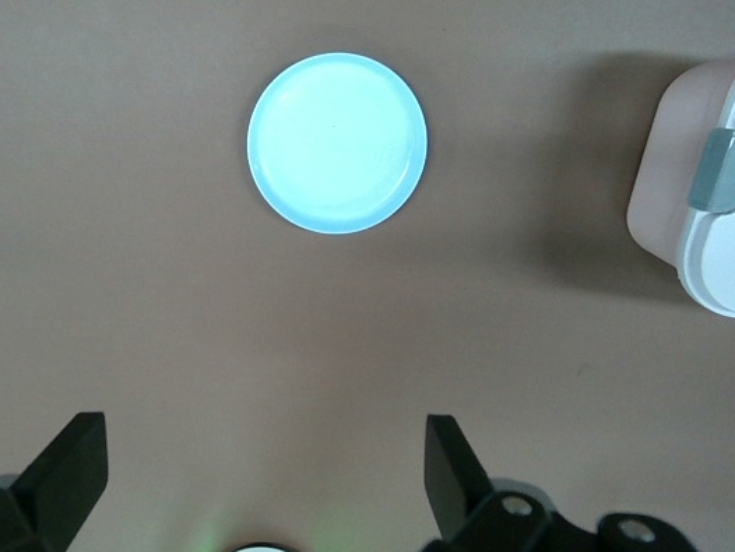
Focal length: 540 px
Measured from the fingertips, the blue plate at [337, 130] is 44.2 centimeters away.
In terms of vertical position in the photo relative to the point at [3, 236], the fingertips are further down.
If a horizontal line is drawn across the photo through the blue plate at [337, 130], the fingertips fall below it.
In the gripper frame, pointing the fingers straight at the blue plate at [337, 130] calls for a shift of 4.9 centimeters right and 14.1 centimeters up.
